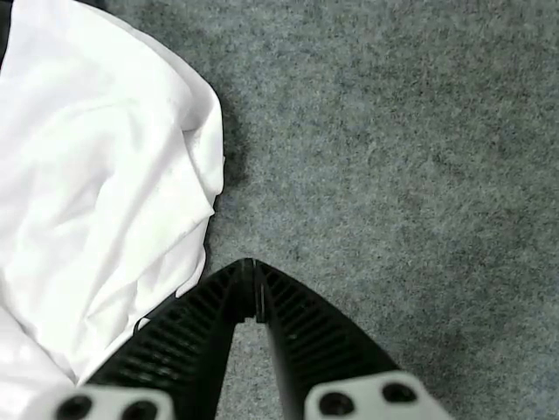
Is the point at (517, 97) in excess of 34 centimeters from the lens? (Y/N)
N
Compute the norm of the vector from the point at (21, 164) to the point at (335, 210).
16.7 centimeters
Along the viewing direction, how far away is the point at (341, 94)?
21.7 centimeters
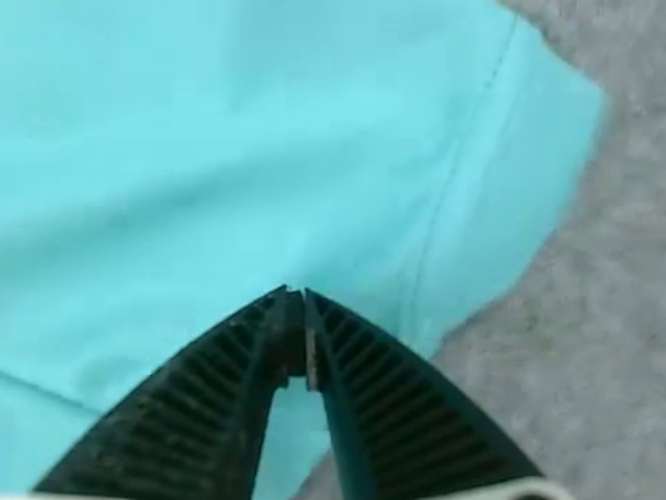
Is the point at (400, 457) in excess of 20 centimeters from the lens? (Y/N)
N
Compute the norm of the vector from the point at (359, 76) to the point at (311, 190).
2.7 centimeters
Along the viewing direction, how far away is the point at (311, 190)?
14.1 centimeters
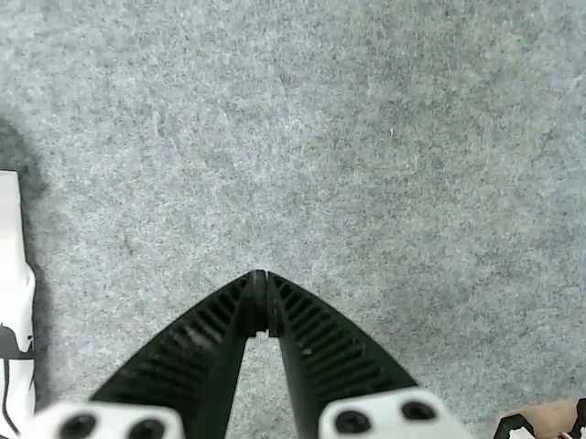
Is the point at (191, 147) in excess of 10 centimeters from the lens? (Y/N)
Y
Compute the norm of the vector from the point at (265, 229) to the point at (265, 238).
0.6 centimeters
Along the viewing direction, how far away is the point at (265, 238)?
24.6 centimeters
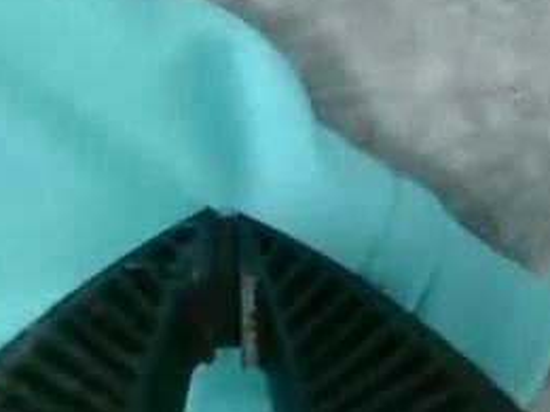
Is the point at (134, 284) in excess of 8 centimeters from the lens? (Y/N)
Y
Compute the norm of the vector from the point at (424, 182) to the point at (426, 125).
0.7 centimeters
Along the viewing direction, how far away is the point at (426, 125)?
11.0 centimeters
